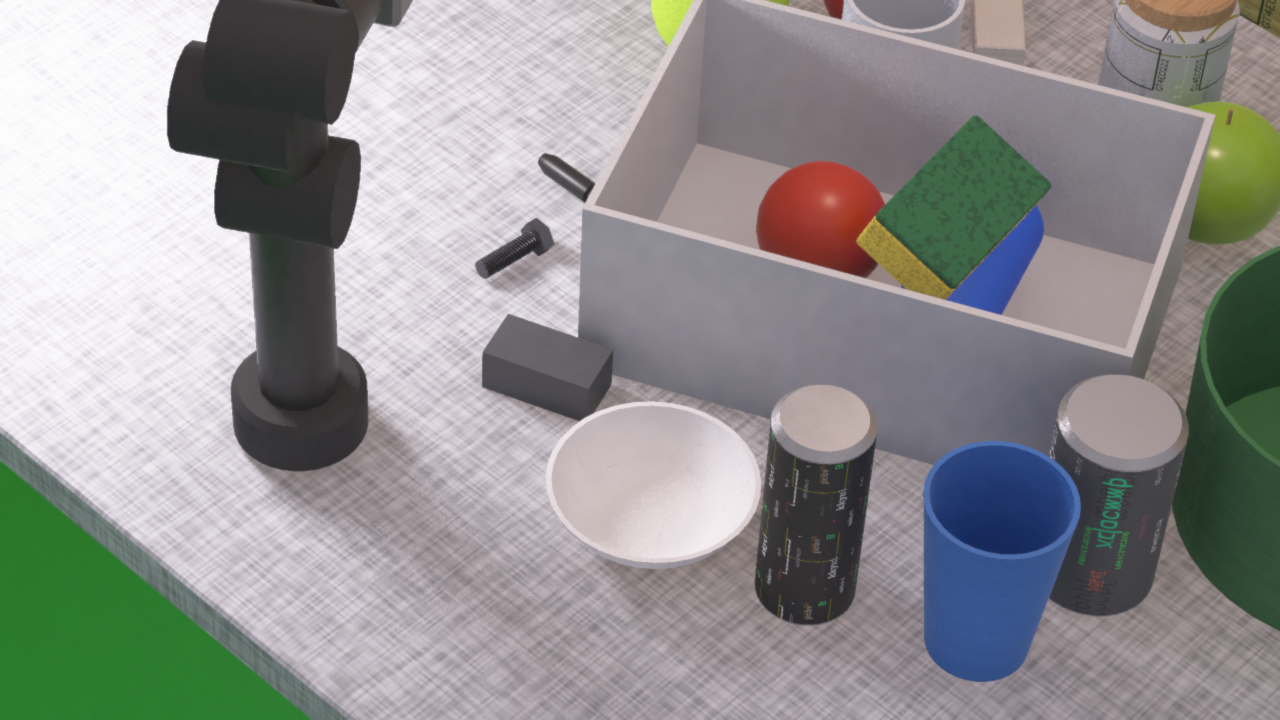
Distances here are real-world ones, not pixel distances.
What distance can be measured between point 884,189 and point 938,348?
226 mm

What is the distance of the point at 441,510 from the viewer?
1.73m

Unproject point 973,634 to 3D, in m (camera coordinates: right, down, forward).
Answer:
(0.168, 0.138, 1.630)

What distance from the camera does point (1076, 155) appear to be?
1841mm

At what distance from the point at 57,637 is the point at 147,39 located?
2.155ft

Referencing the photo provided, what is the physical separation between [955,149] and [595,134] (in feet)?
0.90

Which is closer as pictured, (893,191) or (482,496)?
(482,496)

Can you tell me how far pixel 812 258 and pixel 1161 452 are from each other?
0.892 ft

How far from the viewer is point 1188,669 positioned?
5.494 feet

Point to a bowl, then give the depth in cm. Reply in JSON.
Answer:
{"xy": [653, 484], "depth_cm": 174.3}

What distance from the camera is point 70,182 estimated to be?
189.4 centimetres

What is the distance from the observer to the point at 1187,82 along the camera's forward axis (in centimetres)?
188.6

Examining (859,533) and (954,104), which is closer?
(859,533)

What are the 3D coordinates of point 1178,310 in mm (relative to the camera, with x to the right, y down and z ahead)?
(308, -28, 1857)

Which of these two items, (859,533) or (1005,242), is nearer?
(859,533)

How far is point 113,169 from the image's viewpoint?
1.90 m

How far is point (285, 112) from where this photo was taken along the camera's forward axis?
1.57 metres

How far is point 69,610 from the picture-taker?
2.50 m

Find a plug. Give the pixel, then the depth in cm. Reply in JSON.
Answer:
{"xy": [566, 176], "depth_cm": 189.7}
